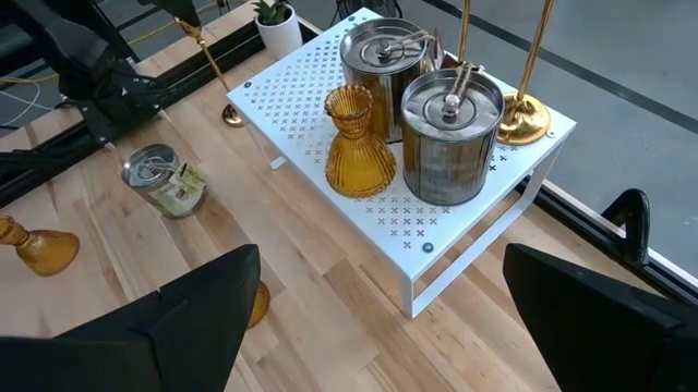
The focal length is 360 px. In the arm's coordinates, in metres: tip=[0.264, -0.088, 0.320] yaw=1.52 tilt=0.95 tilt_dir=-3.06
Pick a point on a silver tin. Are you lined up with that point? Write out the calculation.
Silver tin: pixel (447, 143)
Going straight down, the gripper lands at: (419, 379)
Gap right in the picture ≈ 0.039 m
Gap up in the picture ≈ 0.123 m
Picture right, in the arm's axes = (cos(yaw), sin(yaw)) = (cos(1.52), sin(1.52)) = (0.051, 0.999)
Picture up, in the arm's axes = (-sin(yaw), cos(yaw)) = (-0.999, 0.051)
Move = gap right × picture right + gap up × picture up = 0.039 × (0.051, 0.999) + 0.123 × (-0.999, 0.051) = (-0.121, 0.045) m
Target = tip + move = (0.264, -0.088) + (-0.121, 0.045) = (0.143, -0.043) m
Length of the move = √((-0.121)² + 0.045²) = 0.129 m
Lined up (within 0.02 m)? 0.129 ≥ 0.02, so no
